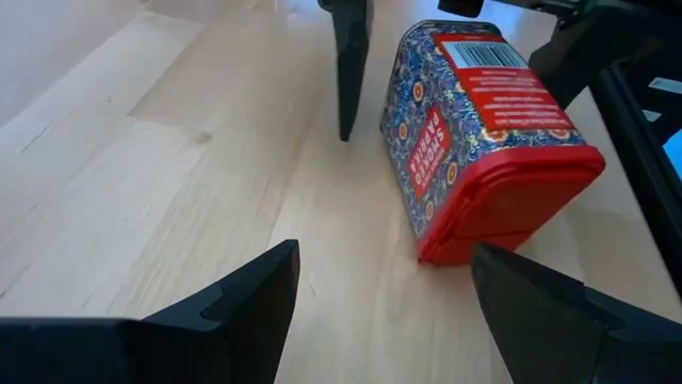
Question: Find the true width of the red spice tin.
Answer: approximately 92 mm

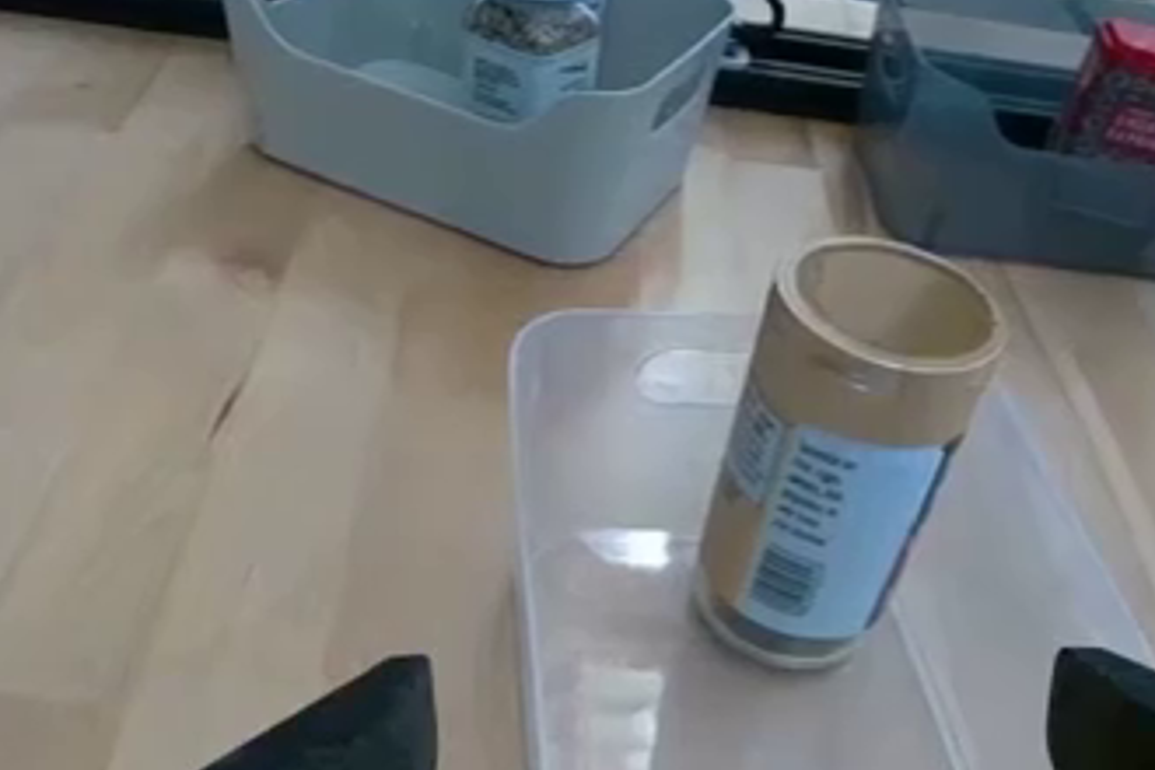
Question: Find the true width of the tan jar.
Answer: approximately 55 mm

